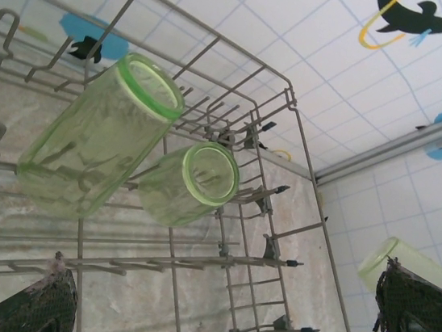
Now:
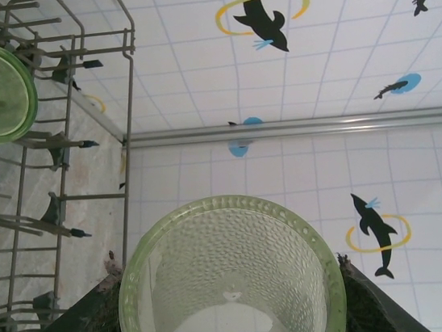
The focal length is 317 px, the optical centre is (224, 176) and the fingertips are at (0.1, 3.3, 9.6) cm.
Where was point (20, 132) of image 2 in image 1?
[233, 191]
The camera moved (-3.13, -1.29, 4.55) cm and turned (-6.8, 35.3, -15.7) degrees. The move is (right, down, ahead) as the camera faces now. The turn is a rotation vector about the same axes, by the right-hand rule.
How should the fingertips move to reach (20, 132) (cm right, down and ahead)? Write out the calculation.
Same point in image 1: (233, 191)
Lens distortion: small
Corrected for the turn = (233, 191) rotated by (6.8, -35.3, 15.7) degrees = (16, 123)
Disparity in y = 123 - 132 = -9 px, too small to triangulate
Depth: about 21.6 cm
Right of the camera = (x - centre x) * depth / focal length = (20 - 224) * 21.6 / 317 = -13.9 cm
Down from the camera = (y - centre y) * depth / focal length = (132 - 176) * 21.6 / 317 = -3.0 cm
Offset = (right, down, depth) - fingertips = (-13.9, -3.0, 21.6) - (0.1, 3.3, 9.6) = (-14.0, -6.3, 12.0) cm
If I closed now, would that point be between the fingertips? no
